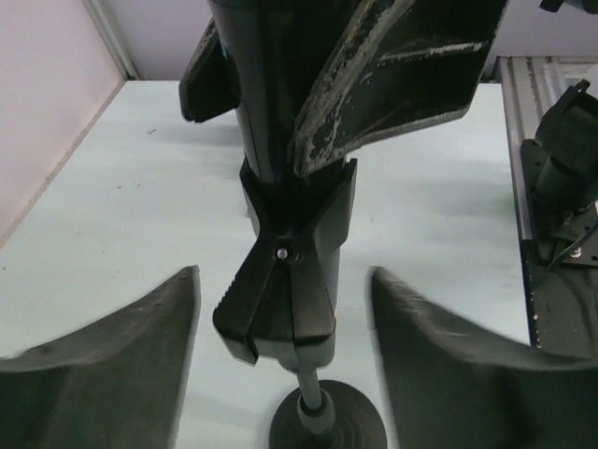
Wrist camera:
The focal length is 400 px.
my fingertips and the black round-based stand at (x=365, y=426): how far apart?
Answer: 290 millimeters
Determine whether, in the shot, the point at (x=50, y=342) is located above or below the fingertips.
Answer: below
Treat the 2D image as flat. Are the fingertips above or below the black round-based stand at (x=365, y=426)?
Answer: above
